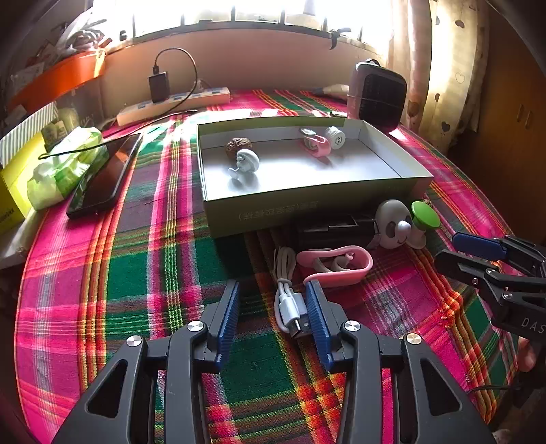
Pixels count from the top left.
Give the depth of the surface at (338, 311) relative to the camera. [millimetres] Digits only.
87
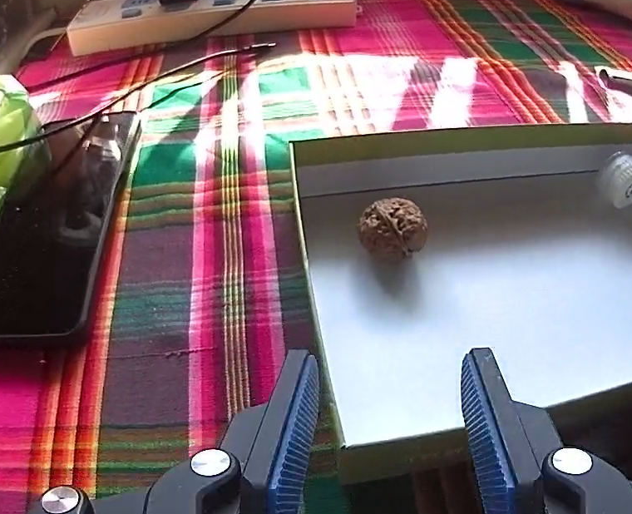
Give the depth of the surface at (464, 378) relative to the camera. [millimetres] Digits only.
112
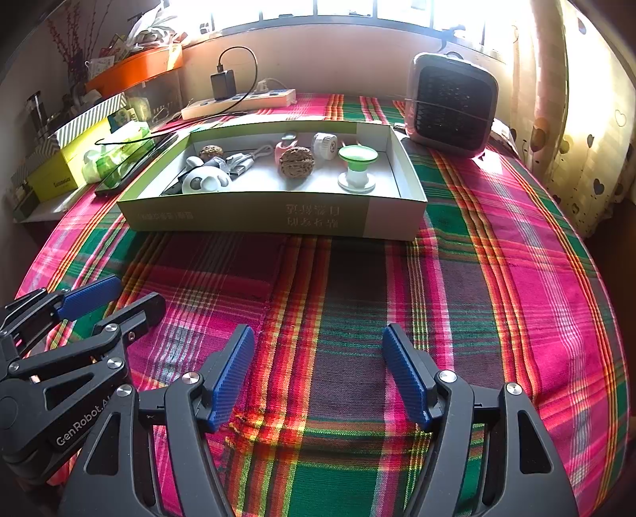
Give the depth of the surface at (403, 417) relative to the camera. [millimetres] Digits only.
95
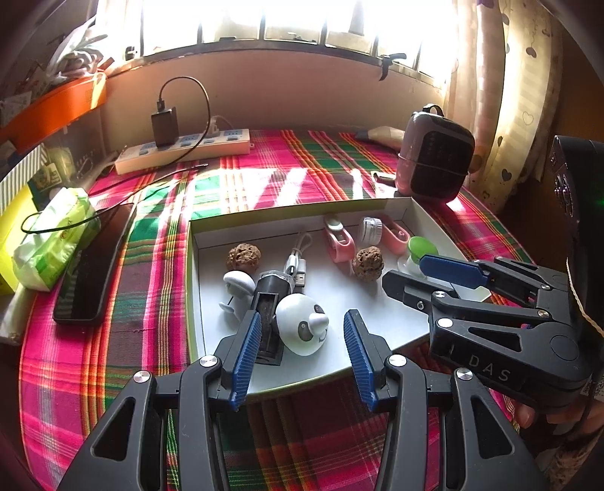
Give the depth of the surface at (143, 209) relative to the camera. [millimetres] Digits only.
241
